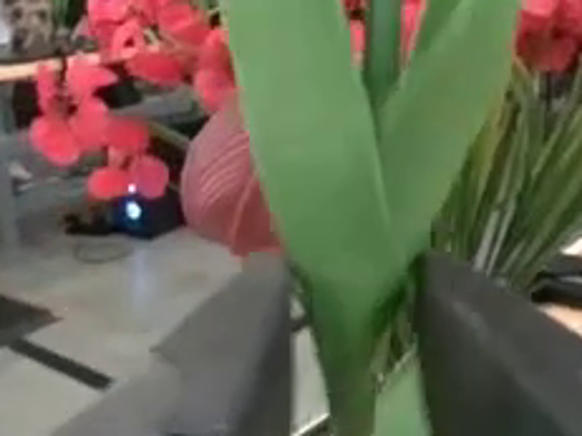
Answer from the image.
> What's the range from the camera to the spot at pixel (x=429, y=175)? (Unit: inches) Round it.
Looks like 4 inches.
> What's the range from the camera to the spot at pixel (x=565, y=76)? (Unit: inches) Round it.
Looks like 12 inches.
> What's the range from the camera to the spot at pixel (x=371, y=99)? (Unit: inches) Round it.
Looks like 4 inches.
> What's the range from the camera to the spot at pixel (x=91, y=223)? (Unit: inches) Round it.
Looks like 153 inches.
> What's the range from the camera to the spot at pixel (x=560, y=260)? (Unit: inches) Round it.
Looks like 33 inches.
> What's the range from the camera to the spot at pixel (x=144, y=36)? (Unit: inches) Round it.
Looks like 10 inches.
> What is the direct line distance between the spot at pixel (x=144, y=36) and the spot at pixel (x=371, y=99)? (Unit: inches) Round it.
Roughly 7 inches.
